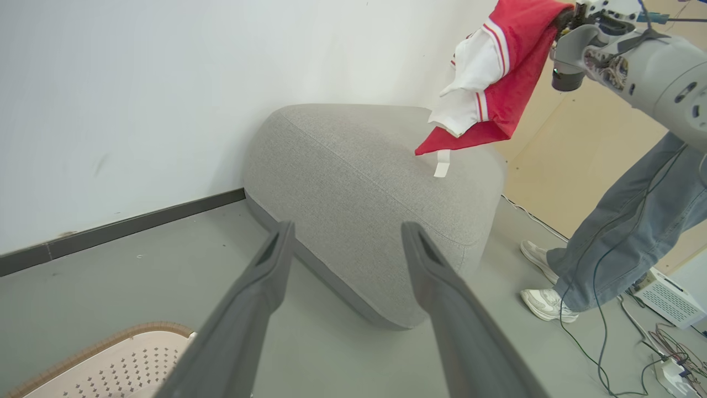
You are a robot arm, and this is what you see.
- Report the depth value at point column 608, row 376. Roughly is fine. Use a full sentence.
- Relative to the camera, point column 608, row 376 sits at a depth of 33 inches.
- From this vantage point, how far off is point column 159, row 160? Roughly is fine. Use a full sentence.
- Point column 159, row 160 lies at roughly 20 inches from the camera.
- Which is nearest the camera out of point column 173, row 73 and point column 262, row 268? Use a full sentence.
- Depth-wise, of point column 173, row 73 and point column 262, row 268, the nearer is point column 262, row 268.
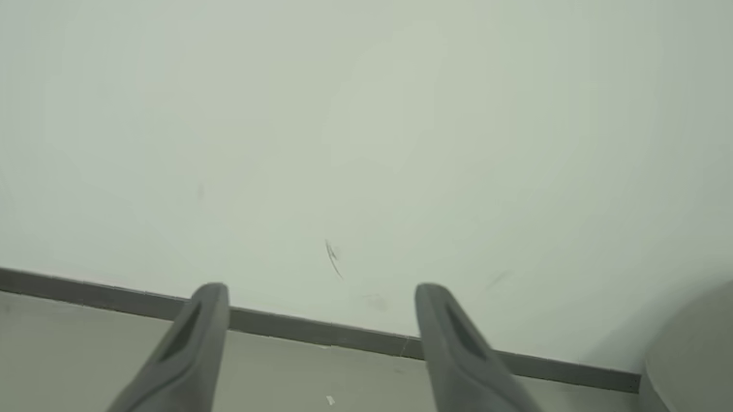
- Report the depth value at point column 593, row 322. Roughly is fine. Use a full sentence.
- Relative to the camera, point column 593, row 322 sits at a depth of 30 inches.
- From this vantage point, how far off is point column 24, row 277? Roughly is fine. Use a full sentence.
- Point column 24, row 277 lies at roughly 26 inches from the camera.
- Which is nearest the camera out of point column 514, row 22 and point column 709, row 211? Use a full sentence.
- Depth-wise, of point column 514, row 22 and point column 709, row 211, the nearer is point column 514, row 22.
